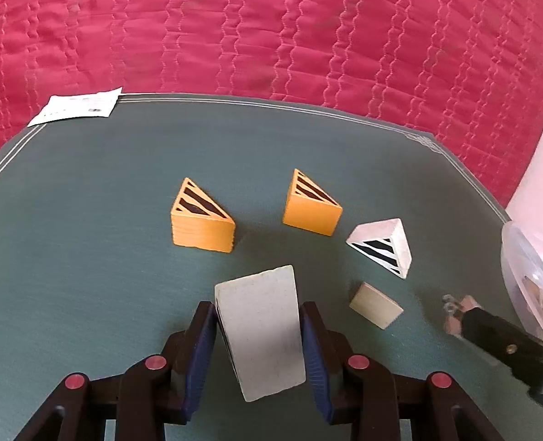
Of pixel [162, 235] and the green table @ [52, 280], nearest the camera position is the green table @ [52, 280].
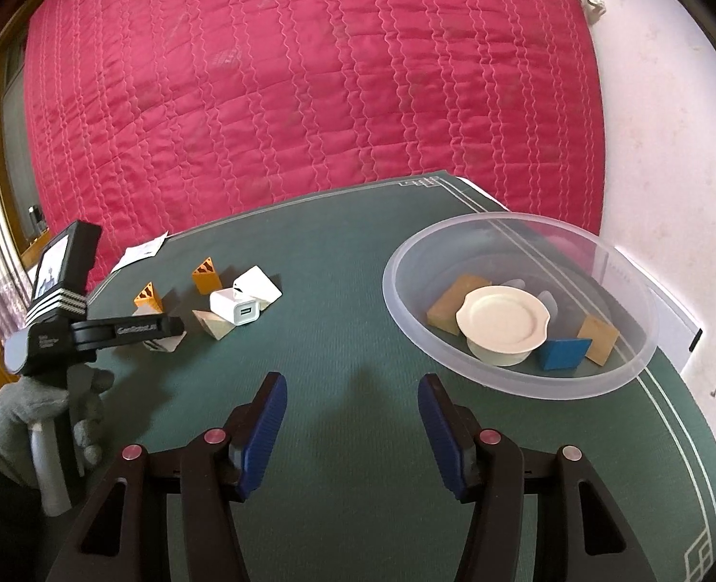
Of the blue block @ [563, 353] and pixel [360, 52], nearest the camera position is the blue block @ [563, 353].
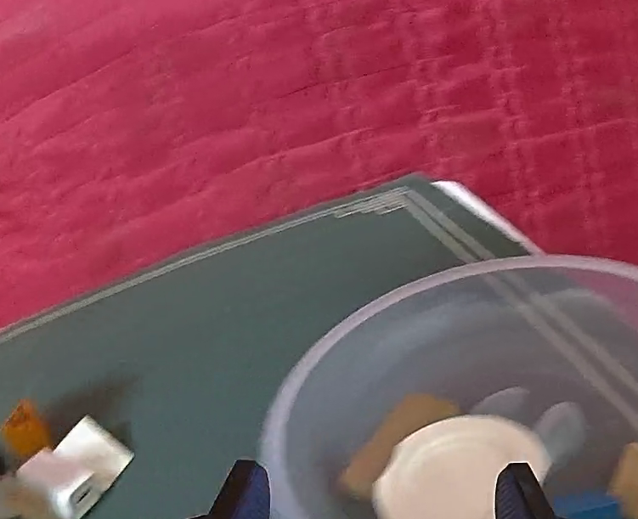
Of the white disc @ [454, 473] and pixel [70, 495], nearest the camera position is the white disc @ [454, 473].
